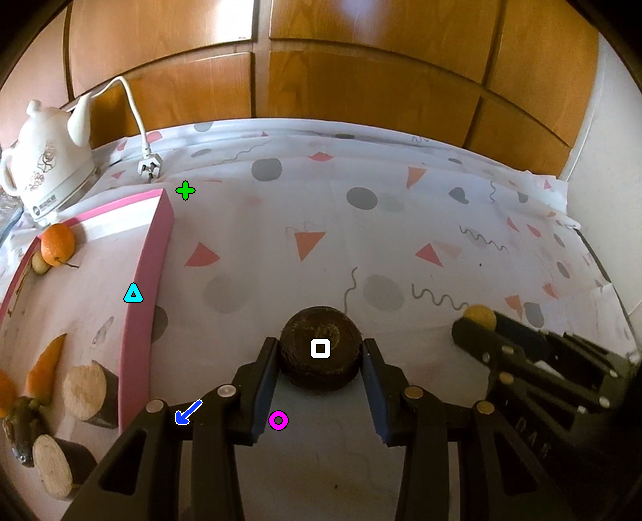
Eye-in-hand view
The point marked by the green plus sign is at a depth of 0.196 meters.
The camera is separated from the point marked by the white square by 0.107 meters.
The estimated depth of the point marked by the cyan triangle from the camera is 0.099 meters.
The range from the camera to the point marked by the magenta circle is 0.101 meters.
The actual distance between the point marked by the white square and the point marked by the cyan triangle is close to 0.098 meters.
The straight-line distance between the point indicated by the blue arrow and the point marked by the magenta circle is 0.052 meters.
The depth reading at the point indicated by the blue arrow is 0.061 meters.
